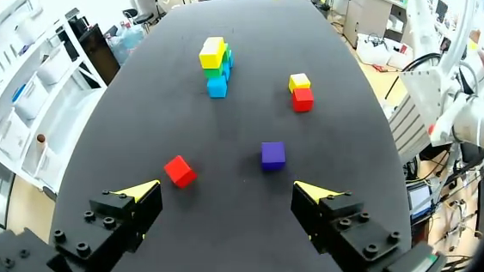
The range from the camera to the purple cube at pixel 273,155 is 23.1 centimeters.
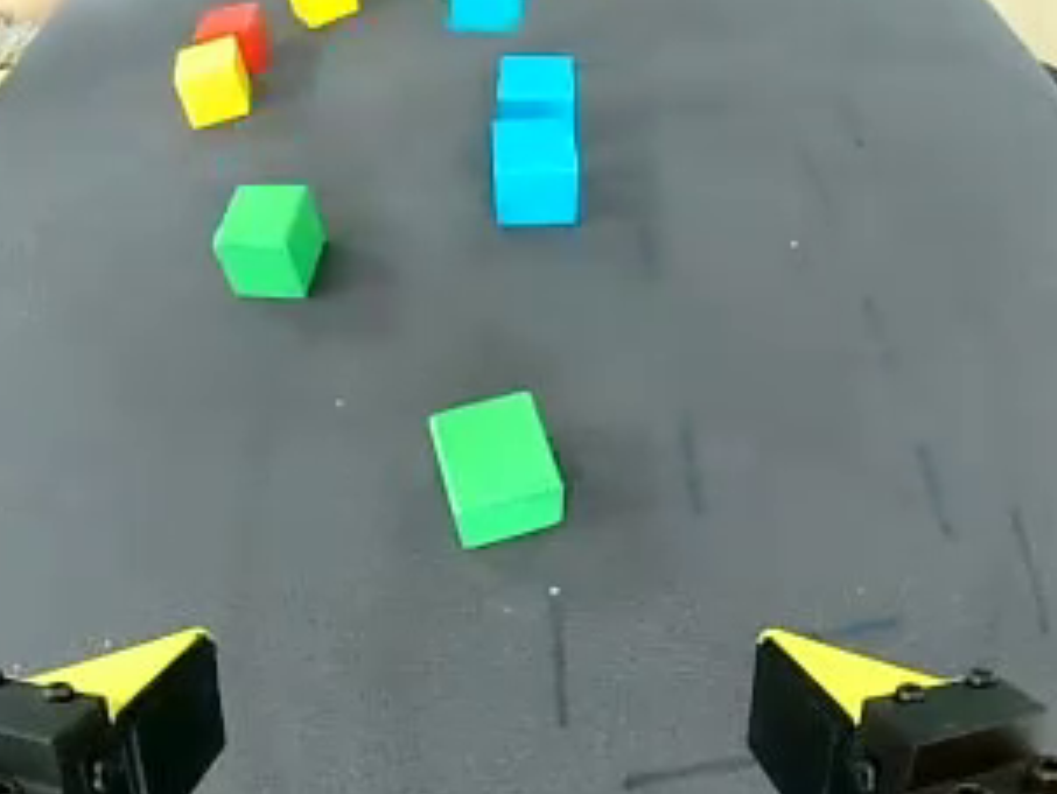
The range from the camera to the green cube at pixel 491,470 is 19.4 centimeters.
